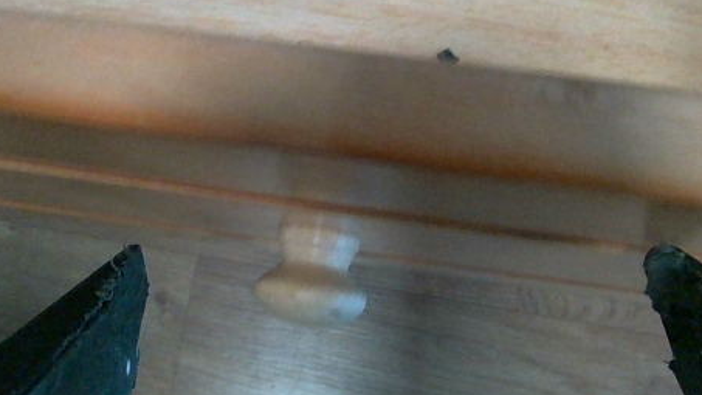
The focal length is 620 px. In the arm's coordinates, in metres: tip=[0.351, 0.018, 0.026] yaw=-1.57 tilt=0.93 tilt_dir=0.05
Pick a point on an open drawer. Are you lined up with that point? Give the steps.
Open drawer: pixel (309, 109)
Where the gripper would land, going straight down: (383, 292)
Offset right in the image ≈ -0.010 m
Offset up in the image ≈ 0.012 m
Image right, in the arm's axes = (cos(yaw), sin(yaw)) = (cos(-1.57), sin(-1.57)) = (0.001, -1.000)
Image up, in the arm's axes = (-sin(yaw), cos(yaw)) = (1.000, 0.001)
Move = offset right · image right + offset up · image up = -0.010 · (0.001, -1.000) + 0.012 · (1.000, 0.001) = (0.012, 0.010) m
New position = tip + move = (0.351, 0.018) + (0.012, 0.010) = (0.363, 0.028) m
Length of the move = √(0.012² + 0.010²) = 0.016 m
Lined up (within 0.02 m)? 0.016 < 0.02, so yes
